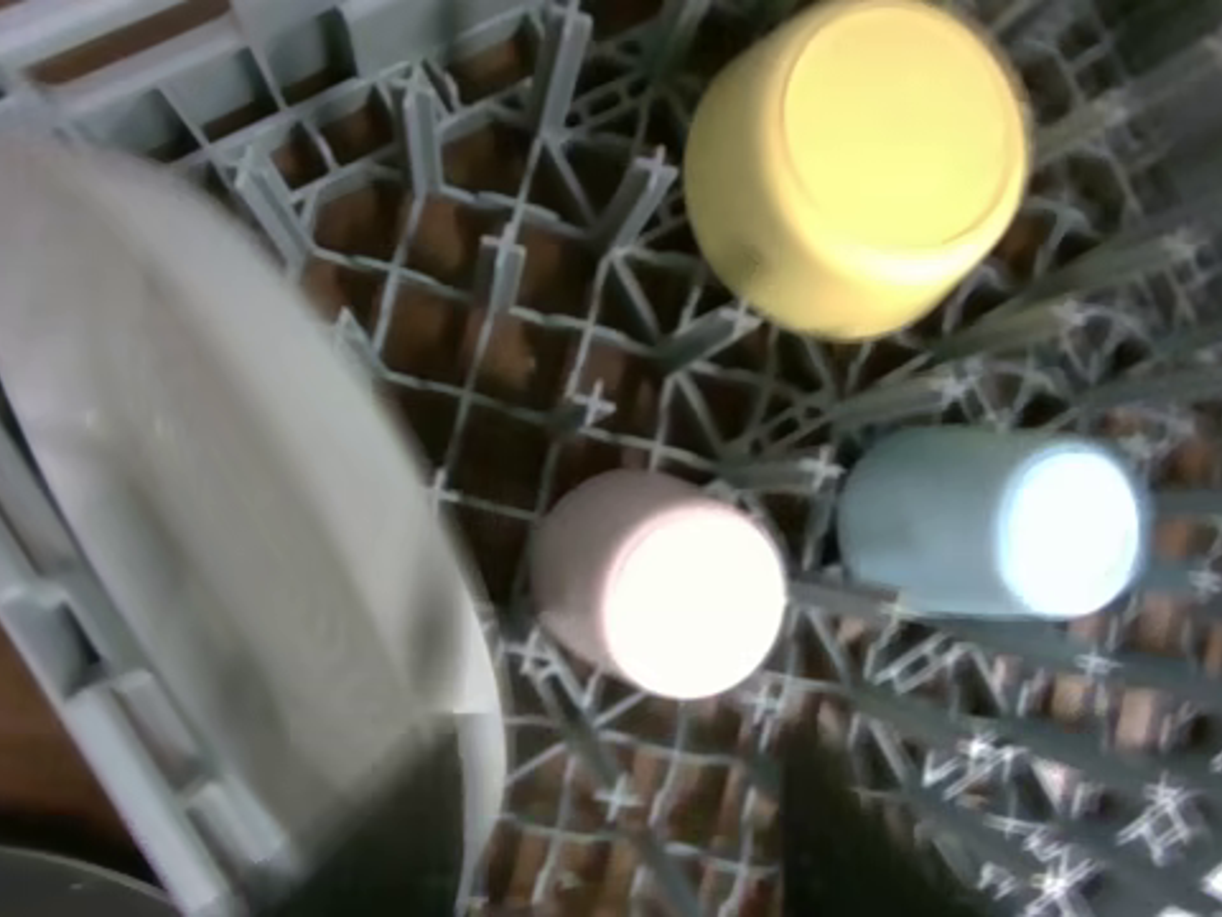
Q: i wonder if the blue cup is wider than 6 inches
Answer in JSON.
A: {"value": false}
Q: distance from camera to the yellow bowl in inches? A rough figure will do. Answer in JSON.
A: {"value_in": 11}
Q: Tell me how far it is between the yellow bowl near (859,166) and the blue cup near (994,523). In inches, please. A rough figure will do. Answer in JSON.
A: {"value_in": 5}
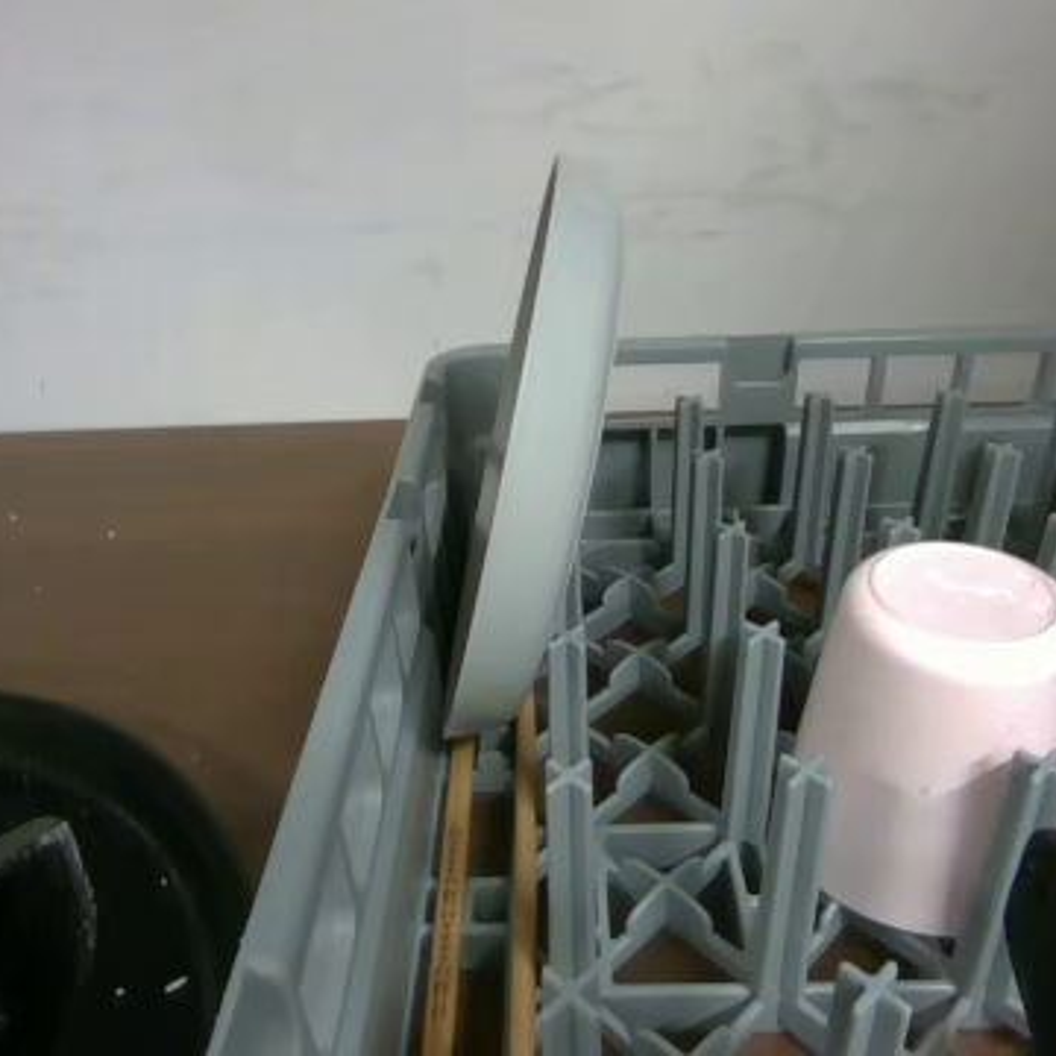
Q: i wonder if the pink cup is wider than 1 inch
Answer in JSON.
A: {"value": true}
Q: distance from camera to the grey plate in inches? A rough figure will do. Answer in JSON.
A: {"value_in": 9}
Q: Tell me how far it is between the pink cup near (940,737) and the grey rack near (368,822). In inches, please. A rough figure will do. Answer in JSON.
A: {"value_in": 5}
